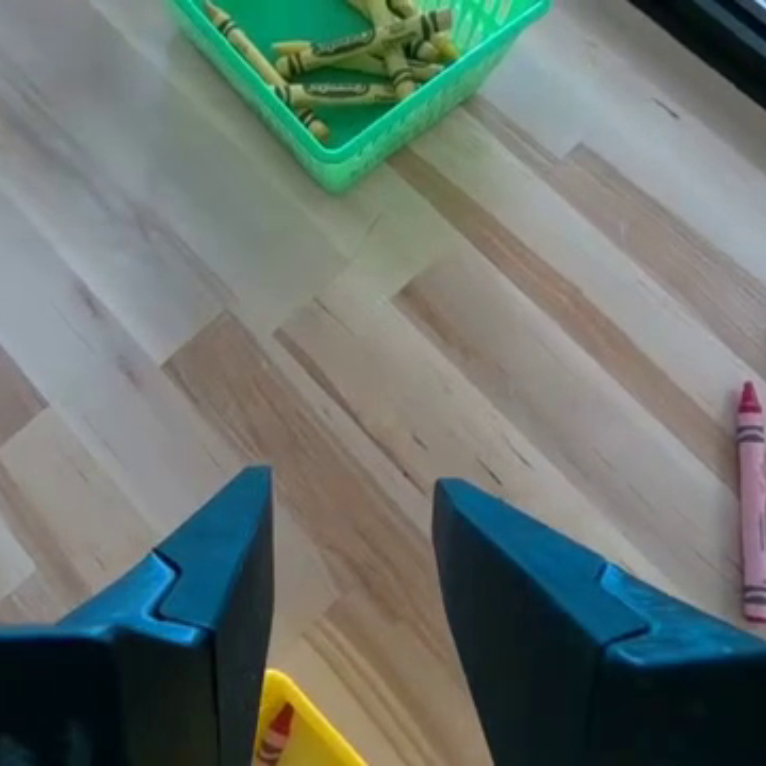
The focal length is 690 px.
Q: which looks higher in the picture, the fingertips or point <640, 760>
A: the fingertips
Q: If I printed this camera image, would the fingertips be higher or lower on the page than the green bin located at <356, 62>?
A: lower
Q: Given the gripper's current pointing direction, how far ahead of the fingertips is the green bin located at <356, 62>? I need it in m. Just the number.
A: 0.243
